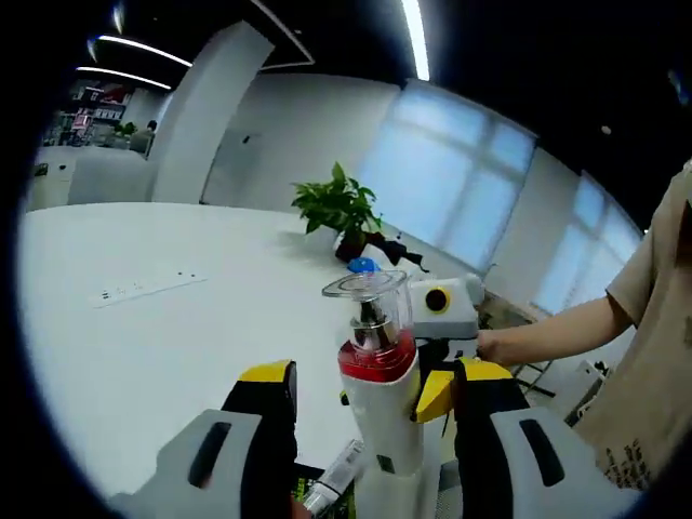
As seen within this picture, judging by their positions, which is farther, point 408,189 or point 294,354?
point 408,189

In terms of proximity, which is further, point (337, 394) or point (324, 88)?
point (324, 88)

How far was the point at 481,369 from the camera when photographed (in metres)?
0.088

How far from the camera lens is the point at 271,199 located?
2454 mm

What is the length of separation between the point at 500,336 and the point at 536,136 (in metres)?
2.678

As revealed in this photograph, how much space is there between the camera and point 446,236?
2.132m

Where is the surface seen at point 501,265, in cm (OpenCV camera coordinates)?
(130.0, -0.1, 197.7)

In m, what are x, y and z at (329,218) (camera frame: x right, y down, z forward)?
(-0.143, -0.170, 0.818)

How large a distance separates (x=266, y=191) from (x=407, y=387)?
9.252 feet

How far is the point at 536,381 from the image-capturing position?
5.237ft

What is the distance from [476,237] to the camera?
2.061 m

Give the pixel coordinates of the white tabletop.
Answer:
(163,324)

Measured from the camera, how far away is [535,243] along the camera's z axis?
73.28 inches

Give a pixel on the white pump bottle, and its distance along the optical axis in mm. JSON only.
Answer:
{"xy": [378, 411], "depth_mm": 107}

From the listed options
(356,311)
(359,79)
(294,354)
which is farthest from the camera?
(359,79)

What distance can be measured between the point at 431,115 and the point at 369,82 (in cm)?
87.0

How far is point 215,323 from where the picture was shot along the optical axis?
0.325 metres

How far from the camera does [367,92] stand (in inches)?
82.09

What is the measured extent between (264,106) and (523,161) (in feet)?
10.742

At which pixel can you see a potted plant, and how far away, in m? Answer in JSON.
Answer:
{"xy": [337, 211], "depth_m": 0.836}
